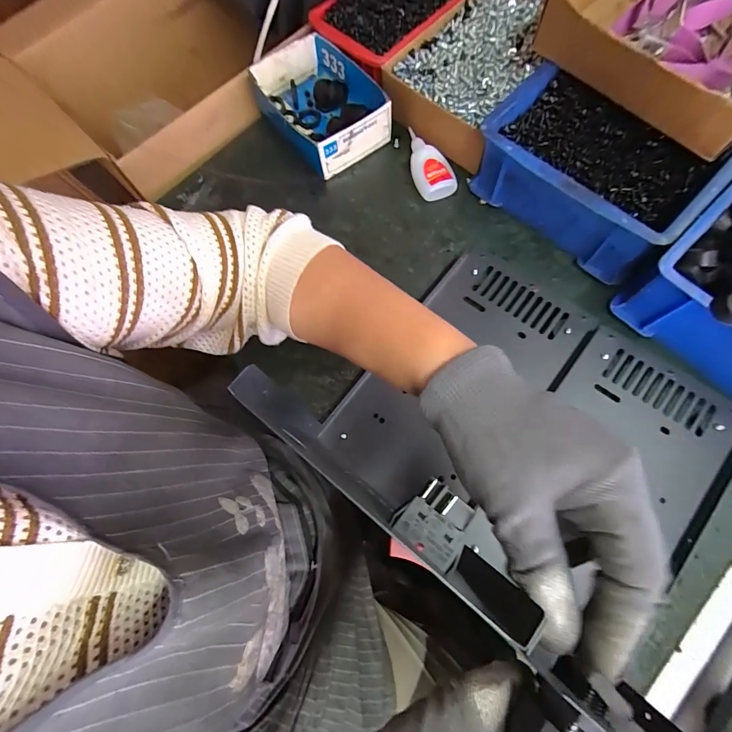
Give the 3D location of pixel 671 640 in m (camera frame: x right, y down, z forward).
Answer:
(0.249, 0.224, 0.304)

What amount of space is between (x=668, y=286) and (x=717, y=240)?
61 mm

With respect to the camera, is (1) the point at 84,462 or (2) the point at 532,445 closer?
(2) the point at 532,445

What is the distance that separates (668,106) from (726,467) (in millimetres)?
322

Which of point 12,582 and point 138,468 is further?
point 138,468

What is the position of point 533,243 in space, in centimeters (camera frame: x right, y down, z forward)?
(19.0, -13.8, 42.1)

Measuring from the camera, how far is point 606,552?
14.5cm

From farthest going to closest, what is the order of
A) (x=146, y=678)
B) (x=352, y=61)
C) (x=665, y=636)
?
(x=352, y=61) → (x=665, y=636) → (x=146, y=678)

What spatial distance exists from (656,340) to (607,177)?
17.6cm

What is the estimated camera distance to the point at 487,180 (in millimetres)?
406

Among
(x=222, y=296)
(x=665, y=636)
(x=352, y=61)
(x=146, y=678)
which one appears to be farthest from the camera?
(x=352, y=61)

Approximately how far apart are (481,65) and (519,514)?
1.651 ft

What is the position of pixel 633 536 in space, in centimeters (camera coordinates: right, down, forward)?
(10.1, 6.4, 14.0)

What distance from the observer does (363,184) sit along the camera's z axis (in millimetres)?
453

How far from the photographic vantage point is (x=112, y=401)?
0.21 meters

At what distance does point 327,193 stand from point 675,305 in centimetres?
37.8

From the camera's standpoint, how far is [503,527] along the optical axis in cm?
15.4

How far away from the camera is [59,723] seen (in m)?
0.16

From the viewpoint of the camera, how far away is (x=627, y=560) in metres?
0.14

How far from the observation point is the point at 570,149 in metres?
0.40

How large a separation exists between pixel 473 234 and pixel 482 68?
0.20 m

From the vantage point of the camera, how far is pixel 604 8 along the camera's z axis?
407 mm

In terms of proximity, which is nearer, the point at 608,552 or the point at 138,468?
the point at 608,552
